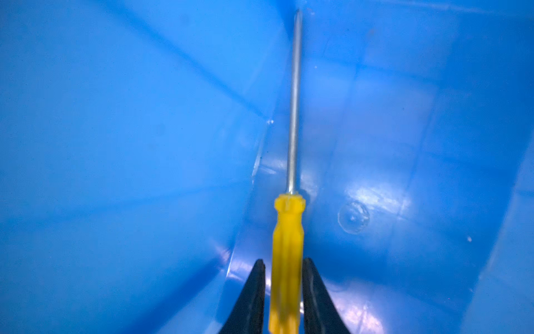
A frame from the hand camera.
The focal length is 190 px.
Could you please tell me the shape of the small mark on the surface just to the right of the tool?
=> The small mark is round, like a little ring.
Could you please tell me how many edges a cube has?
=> 12 edges
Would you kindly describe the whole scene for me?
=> A screwdriver with a yellow handle and a long metal shaft is inside a smooth, shiny blue container. Two dark gripper fingers can be seen at the bottom edge, on either side of the handle.
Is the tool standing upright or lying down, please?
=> Lying down
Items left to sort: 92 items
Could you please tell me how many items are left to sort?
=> 92 items
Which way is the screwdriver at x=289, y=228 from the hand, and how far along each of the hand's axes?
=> 6 millimeters right, 25 millimeters up and 0 millimeters forward
